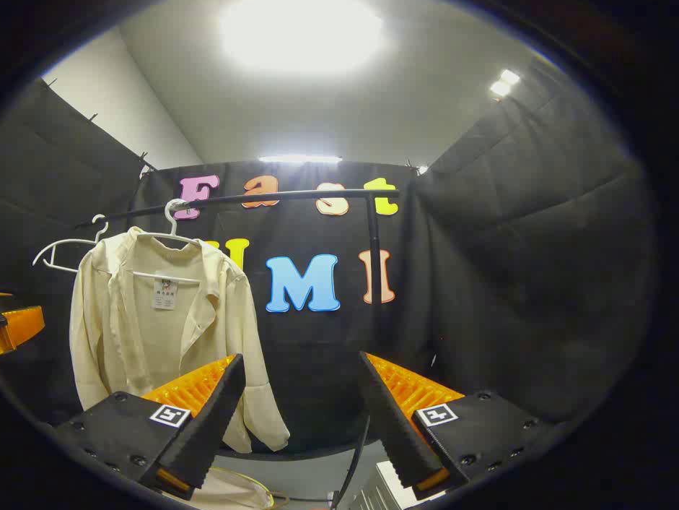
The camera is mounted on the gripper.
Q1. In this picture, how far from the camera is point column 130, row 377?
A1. Seen from the camera, point column 130, row 377 lies at a depth of 22.5 cm.

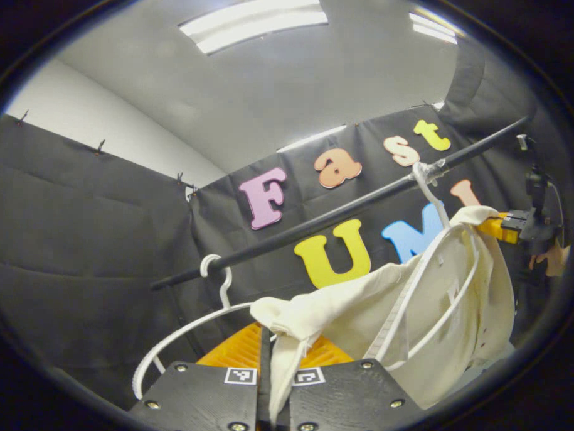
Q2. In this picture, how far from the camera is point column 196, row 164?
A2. Seen from the camera, point column 196, row 164 lies at a depth of 208.2 cm.

